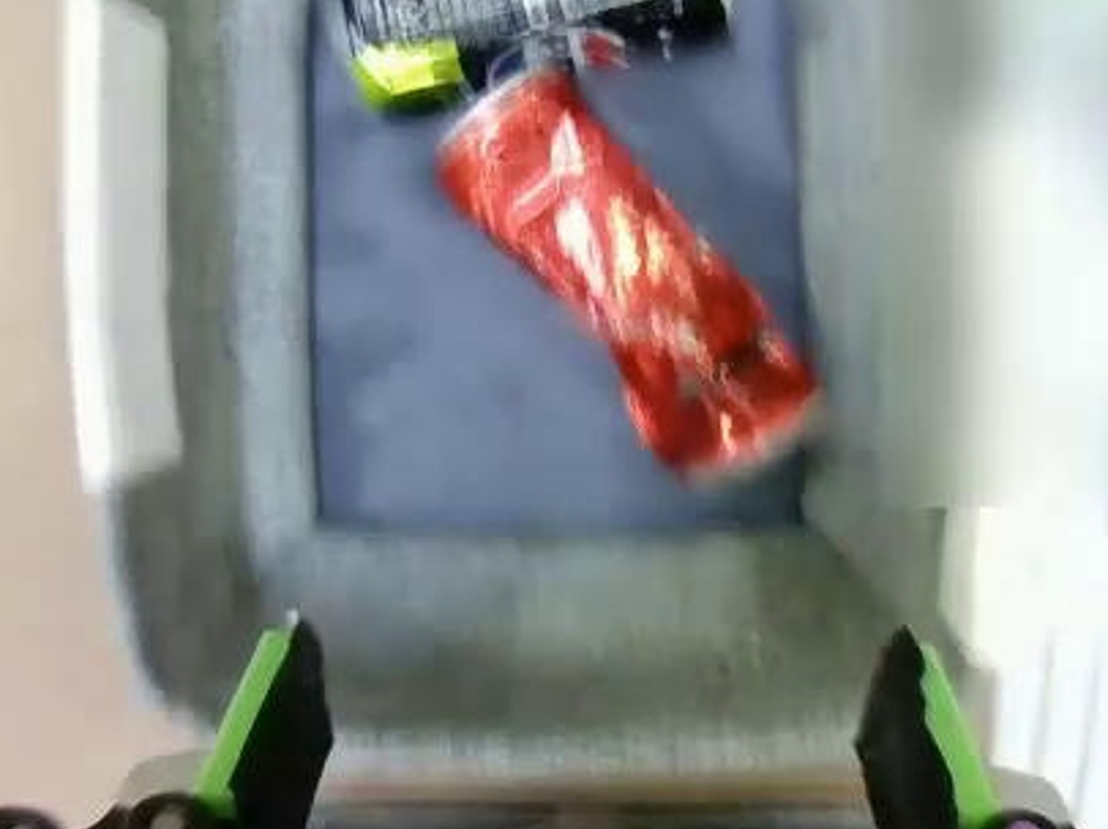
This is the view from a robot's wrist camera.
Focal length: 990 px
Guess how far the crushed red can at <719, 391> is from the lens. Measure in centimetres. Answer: 26.3 cm
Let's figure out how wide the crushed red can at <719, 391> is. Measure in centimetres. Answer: 4.1 cm
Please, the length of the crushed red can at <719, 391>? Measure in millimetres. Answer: 128 mm
